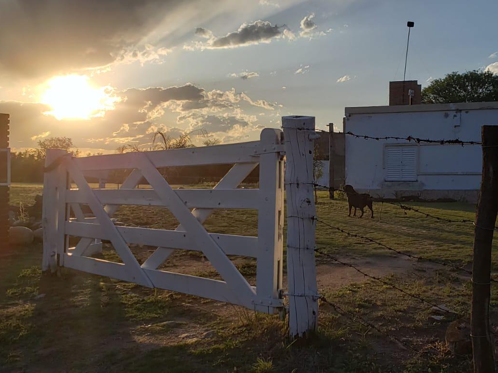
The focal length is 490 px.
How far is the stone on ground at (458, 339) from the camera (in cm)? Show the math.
Endpoints: (459, 319), (459, 355)
Physical size ≈ 27.2 cm
Apparent size = 355 - 319 = 36 px
Distance from the camera = focal length * physical size / apparent size = 490 * 27.2 / 36 = 370.2 cm
